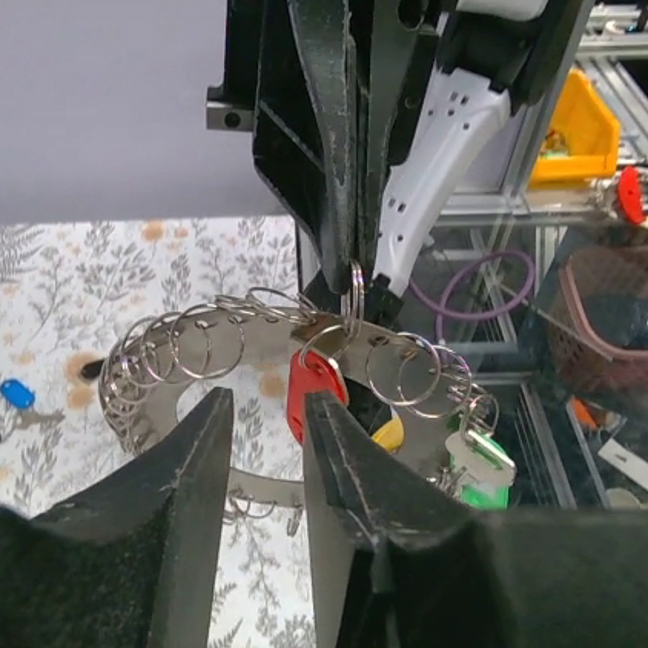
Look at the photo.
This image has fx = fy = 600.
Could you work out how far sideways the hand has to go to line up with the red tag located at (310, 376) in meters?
0.014 meters right
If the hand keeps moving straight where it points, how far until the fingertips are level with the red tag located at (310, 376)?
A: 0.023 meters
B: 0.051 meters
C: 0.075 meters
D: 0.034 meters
A: 0.023 meters
